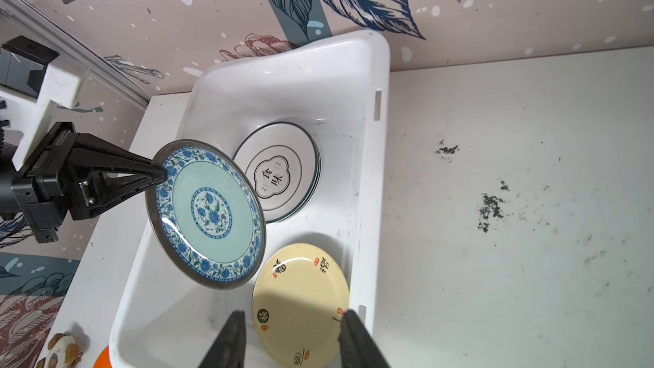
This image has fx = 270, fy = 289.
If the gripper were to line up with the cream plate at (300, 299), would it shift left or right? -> Going by the photo, right.
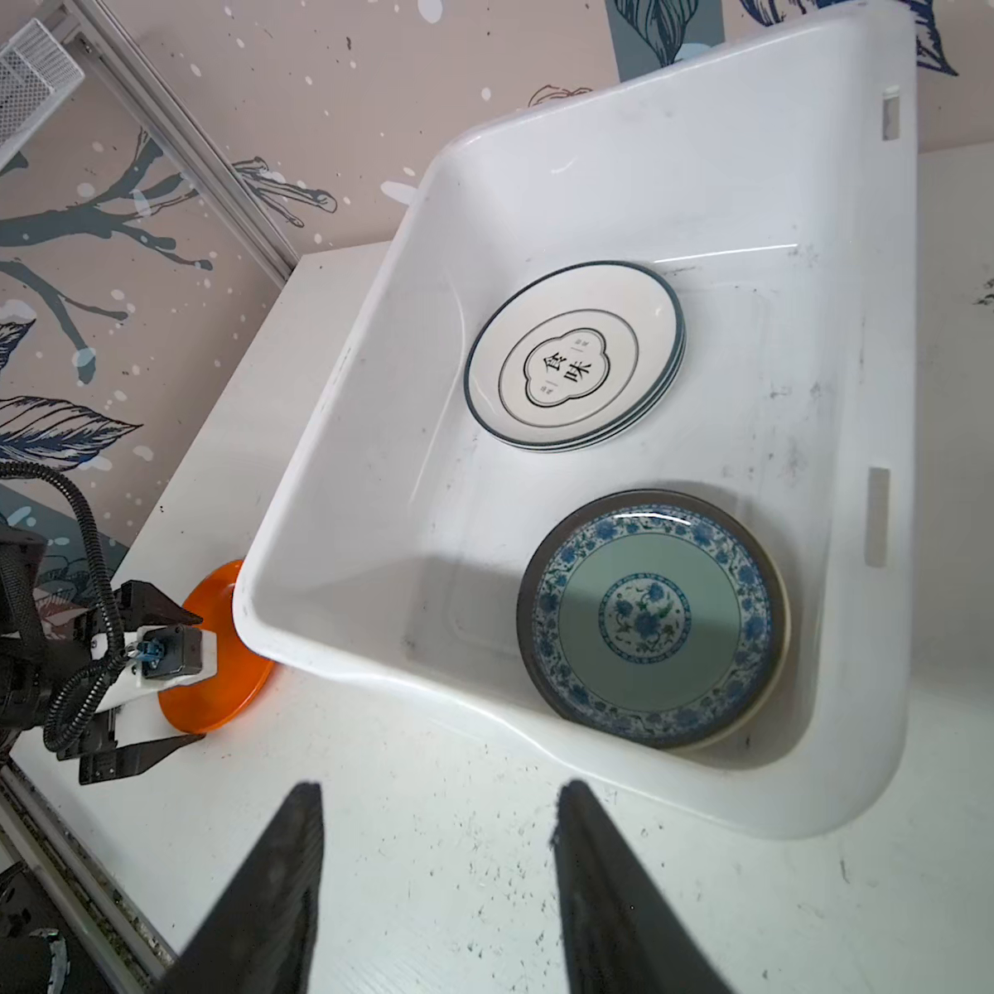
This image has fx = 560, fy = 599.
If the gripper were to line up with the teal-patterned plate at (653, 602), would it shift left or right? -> Going by the photo, right.
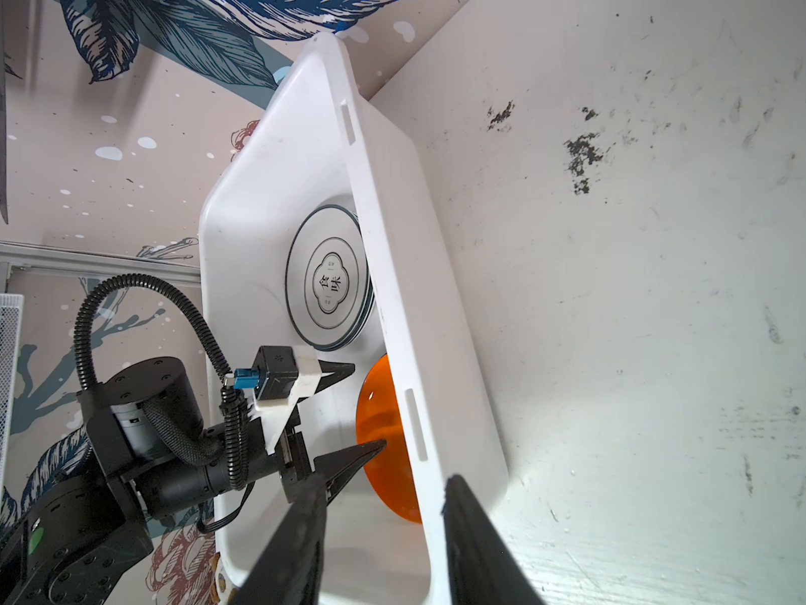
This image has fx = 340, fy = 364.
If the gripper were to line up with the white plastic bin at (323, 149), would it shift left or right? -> Going by the photo, left.
